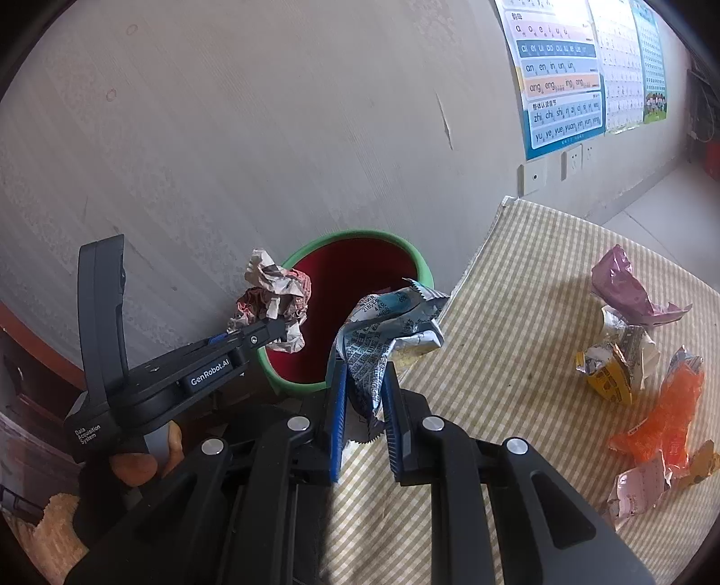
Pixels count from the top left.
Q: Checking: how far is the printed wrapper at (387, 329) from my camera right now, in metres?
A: 0.121 m
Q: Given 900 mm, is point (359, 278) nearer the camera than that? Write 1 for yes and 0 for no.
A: 1
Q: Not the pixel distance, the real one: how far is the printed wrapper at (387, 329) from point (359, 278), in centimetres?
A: 33.3 cm
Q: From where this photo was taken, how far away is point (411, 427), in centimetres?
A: 7.6 cm
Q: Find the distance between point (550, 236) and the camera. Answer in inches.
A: 11.6 in
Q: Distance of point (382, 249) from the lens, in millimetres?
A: 383 mm
